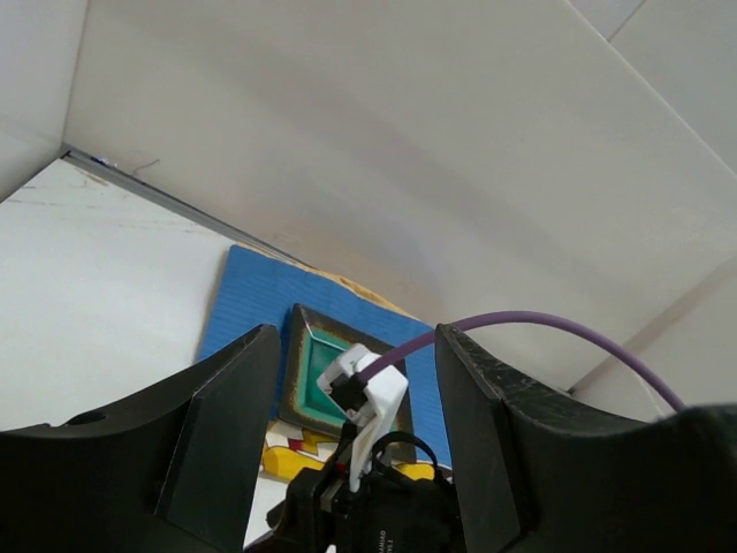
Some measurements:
Between the surface at (205,204) and the surface at (190,28), which is nearer the lens?

the surface at (190,28)

Under 540 mm from the camera, the surface at (386,370)? Return a boolean.

true

What distance separates the surface at (608,57) from the camera?

about 637 mm

Is the distance from the camera to the surface at (506,388) smaller than the distance from the camera to the surface at (109,35)? Return a boolean.

true

